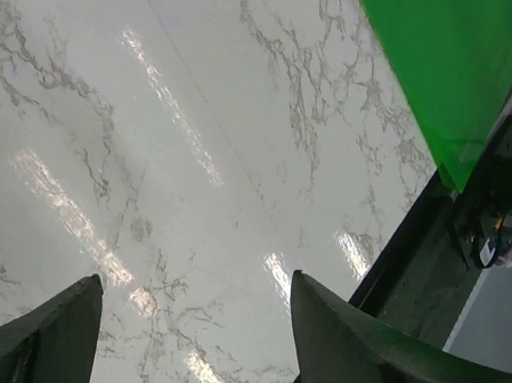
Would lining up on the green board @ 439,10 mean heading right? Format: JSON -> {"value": true}
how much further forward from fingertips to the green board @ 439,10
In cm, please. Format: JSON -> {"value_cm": 33.2}
